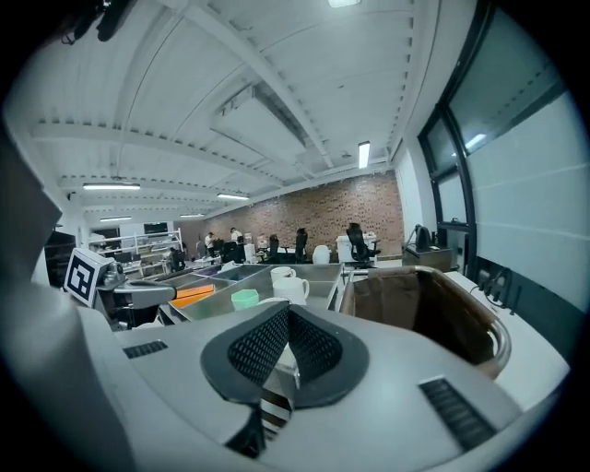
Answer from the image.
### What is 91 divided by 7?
It's 13

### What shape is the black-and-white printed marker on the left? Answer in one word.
Square

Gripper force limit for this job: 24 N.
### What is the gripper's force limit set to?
The gripper's force limit is set to 24 N.

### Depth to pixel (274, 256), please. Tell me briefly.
About 3.60 m from the camera.

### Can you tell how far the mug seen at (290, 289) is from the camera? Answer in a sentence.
The depth is 0.34 m.

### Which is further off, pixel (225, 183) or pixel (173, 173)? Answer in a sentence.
Pixel (225, 183) is further away.

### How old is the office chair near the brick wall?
Can't tell from a photo

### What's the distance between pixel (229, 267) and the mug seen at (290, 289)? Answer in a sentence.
The distance is about 0.49 m.

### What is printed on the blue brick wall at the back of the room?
The brick wall is reddish-brown, not blue, and nothing printed on it can be seen.

